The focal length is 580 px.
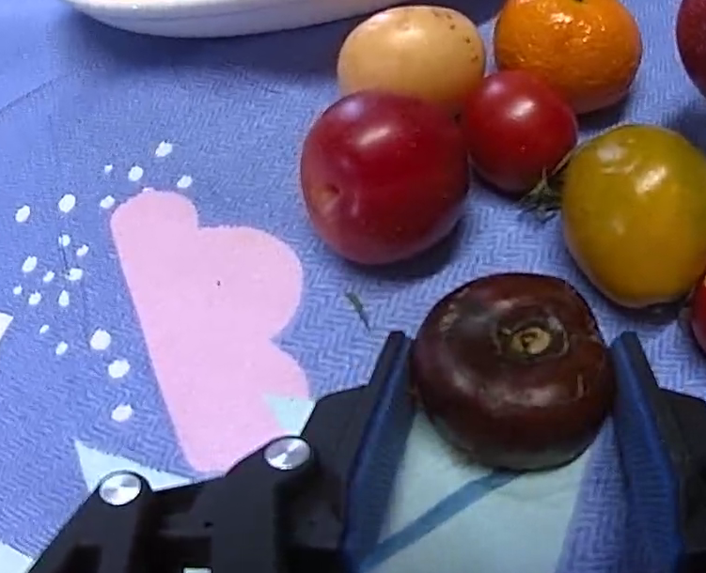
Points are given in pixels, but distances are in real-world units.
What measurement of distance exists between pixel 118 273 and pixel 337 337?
0.223ft

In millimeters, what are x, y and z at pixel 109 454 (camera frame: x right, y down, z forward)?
(-61, 42, 129)

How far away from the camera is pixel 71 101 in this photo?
0.640ft

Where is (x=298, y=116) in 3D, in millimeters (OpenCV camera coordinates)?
(-18, -52, 174)

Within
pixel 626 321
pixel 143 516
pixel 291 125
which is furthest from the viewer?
pixel 291 125

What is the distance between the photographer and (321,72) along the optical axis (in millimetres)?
181

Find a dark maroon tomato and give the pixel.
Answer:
[513, 368]

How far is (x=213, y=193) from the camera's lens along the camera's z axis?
0.165m

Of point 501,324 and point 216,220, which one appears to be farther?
point 216,220

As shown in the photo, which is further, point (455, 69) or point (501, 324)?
point (455, 69)

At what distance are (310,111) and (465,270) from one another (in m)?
0.074

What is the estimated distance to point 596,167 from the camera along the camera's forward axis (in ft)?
0.364

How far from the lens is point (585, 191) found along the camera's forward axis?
4.41 inches

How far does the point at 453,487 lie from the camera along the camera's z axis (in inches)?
4.41

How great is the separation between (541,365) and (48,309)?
0.444 feet

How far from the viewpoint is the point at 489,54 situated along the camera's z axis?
0.173 meters

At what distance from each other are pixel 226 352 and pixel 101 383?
3.6cm

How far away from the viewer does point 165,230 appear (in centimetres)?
16.0
